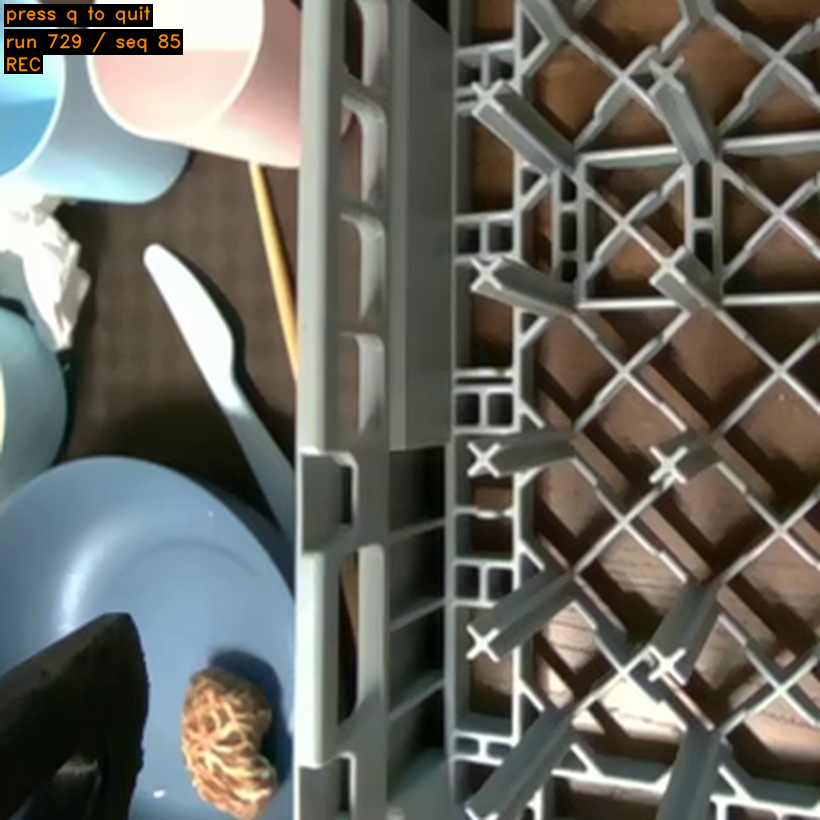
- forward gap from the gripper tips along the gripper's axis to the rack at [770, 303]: 0.206 m
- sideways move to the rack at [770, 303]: Right by 0.092 m
